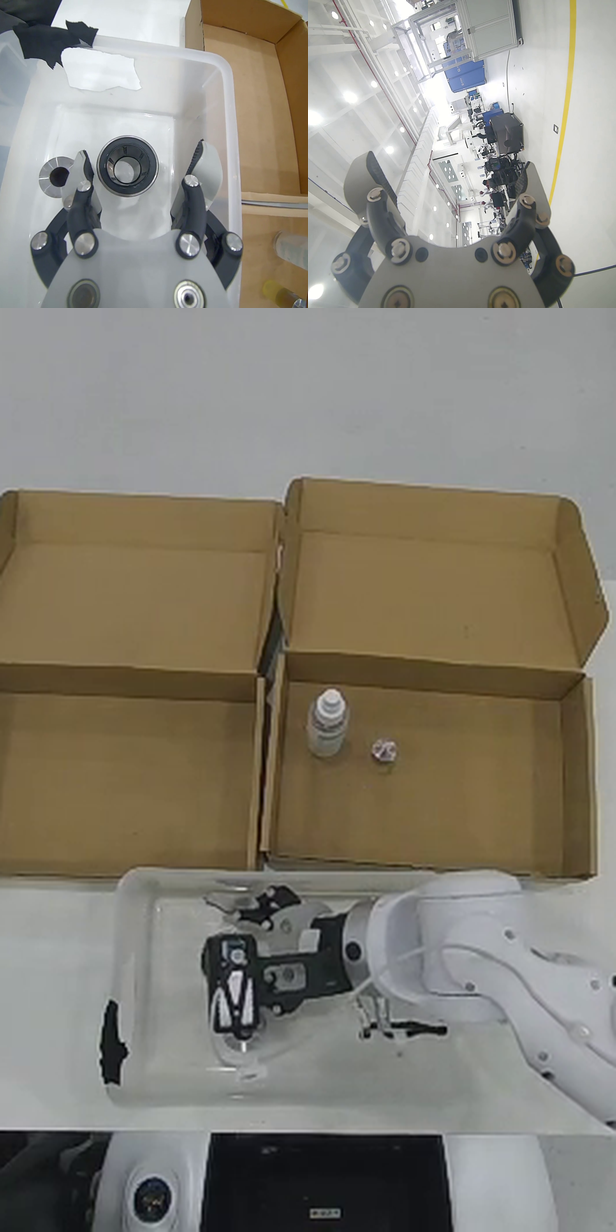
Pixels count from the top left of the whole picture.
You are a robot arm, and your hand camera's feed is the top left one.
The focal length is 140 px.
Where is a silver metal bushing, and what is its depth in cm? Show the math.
Pixel: (56, 176)
Endpoints: (47, 195), (60, 156)
Size in the image = sqrt((60 - 47)^2 + (195 - 156)^2) = 41 px
Real size ≈ 3.6 cm
Depth = focal length * real size / size in the image = 140 * 3.6 / 41 = 12.3 cm
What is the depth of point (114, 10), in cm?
24.6
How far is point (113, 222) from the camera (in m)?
0.170
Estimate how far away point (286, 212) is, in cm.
12.3
